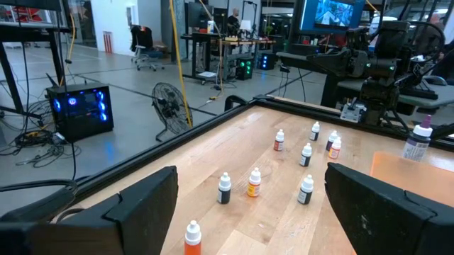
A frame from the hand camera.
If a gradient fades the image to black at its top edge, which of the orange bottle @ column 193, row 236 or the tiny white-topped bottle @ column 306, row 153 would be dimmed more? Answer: the tiny white-topped bottle
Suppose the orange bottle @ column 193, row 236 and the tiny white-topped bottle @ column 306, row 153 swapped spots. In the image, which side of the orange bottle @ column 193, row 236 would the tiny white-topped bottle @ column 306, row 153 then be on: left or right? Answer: left
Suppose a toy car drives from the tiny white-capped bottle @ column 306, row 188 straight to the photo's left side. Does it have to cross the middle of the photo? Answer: yes
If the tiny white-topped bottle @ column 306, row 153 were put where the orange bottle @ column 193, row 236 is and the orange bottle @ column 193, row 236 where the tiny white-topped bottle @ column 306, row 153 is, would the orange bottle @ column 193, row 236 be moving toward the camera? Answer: no
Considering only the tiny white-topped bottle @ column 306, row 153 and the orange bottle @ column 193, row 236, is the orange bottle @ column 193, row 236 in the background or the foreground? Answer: the foreground
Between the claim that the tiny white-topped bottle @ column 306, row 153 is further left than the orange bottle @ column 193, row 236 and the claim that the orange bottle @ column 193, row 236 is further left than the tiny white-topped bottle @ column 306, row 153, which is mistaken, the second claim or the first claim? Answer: the first claim
